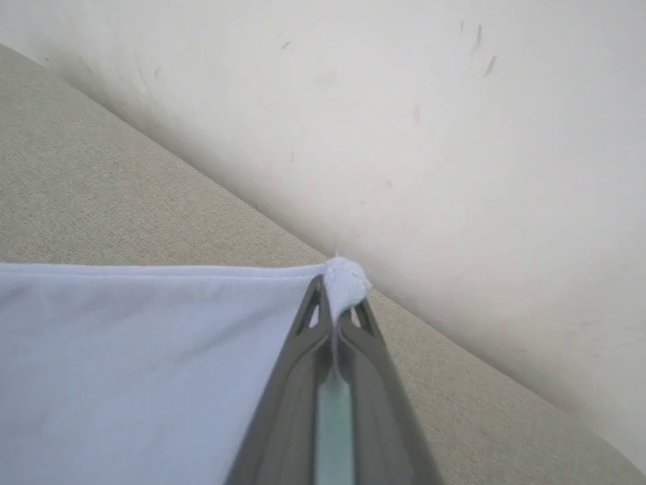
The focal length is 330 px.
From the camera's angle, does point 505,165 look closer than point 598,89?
No

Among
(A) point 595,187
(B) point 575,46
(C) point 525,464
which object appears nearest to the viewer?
(B) point 575,46

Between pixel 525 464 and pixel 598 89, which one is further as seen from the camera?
pixel 525 464

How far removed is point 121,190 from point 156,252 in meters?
0.087

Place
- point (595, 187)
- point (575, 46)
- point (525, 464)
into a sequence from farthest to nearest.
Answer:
point (525, 464)
point (595, 187)
point (575, 46)

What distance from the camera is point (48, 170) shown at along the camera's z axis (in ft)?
1.075

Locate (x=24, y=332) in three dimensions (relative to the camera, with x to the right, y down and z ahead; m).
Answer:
(-0.194, 0.058, 0.216)

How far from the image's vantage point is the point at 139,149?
38.1 cm

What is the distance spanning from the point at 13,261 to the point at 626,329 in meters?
0.558

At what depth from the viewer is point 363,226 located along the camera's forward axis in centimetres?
42.7

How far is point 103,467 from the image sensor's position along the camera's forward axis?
198 millimetres

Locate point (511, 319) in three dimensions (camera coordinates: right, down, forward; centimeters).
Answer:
(22.9, 9.4, 39.5)

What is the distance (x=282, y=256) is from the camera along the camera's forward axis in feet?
1.136

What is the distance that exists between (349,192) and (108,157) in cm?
26.6

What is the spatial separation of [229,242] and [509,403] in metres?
0.318

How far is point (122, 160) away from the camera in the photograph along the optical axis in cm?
36.3

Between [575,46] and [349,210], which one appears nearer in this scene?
[575,46]

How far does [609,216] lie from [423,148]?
0.156 metres

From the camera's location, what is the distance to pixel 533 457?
0.291 m

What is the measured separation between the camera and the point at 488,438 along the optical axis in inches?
11.36

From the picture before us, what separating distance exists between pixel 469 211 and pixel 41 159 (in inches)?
16.84

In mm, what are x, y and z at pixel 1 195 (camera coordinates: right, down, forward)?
(-290, -43, 298)

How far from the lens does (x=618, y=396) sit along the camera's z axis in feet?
1.247
